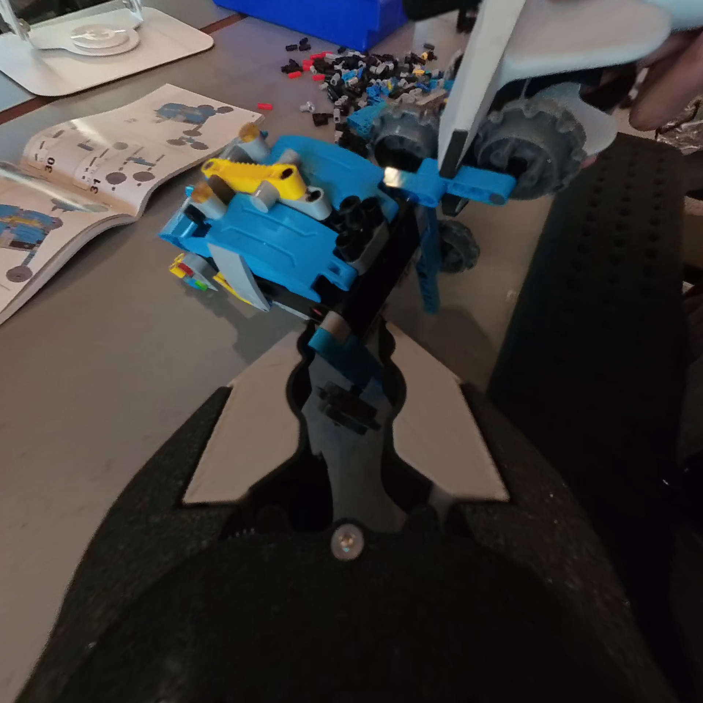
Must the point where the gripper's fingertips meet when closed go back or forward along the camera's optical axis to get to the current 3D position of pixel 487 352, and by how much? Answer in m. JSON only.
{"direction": "forward", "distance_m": 0.051}

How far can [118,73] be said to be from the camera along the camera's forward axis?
1.095ft

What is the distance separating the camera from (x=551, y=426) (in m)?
0.162

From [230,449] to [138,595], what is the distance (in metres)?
0.029

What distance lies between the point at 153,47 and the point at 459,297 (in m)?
0.490

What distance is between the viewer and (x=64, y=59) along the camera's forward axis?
0.338 meters

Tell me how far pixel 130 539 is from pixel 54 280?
0.239 meters

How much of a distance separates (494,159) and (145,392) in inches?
8.38

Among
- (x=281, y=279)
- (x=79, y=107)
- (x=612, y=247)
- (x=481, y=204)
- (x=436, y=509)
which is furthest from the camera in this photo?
(x=79, y=107)

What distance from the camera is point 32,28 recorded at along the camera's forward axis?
1.187 feet

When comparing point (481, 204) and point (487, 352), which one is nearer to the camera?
point (487, 352)

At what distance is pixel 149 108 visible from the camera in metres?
0.307

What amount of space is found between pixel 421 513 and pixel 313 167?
12.4cm

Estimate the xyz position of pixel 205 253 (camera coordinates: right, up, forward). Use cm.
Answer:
(-6.8, 4.5, 13.7)

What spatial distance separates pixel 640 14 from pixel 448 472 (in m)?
0.159

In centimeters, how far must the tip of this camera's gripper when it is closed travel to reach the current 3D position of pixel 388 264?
4.1

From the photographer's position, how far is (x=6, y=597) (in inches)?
5.08

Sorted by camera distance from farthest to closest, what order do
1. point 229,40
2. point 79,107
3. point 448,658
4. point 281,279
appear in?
1. point 229,40
2. point 79,107
3. point 281,279
4. point 448,658

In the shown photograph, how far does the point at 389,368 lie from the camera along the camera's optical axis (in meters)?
0.106

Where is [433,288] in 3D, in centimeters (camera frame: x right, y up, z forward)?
(4.8, 3.7, 17.4)

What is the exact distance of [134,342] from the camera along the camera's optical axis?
0.189m

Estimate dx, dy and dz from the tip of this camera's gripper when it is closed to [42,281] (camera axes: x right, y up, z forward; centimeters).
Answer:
(-20.7, 3.3, 4.5)

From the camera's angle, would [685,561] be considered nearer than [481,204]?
Yes

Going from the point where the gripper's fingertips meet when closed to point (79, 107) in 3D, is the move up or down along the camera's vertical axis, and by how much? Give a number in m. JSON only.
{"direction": "up", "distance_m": 0.237}

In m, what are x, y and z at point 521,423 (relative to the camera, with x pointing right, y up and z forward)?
(0.094, -0.040, 0.163)

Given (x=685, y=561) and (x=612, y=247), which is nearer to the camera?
(x=685, y=561)

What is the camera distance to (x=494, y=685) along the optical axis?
0.123ft
